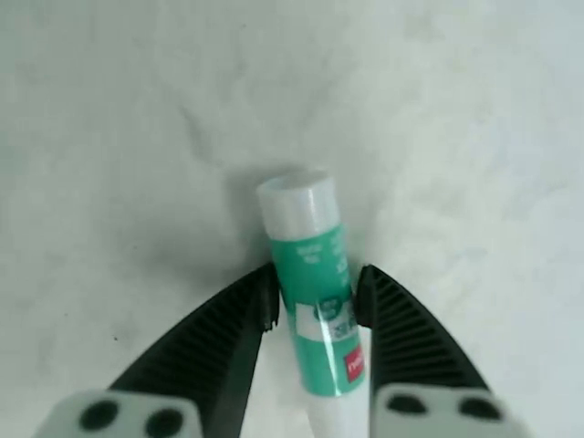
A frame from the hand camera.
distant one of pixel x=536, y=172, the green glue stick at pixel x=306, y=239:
pixel x=536, y=172
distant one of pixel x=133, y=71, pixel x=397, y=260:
pixel x=397, y=260
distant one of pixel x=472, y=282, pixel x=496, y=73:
pixel x=472, y=282
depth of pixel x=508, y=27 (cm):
13
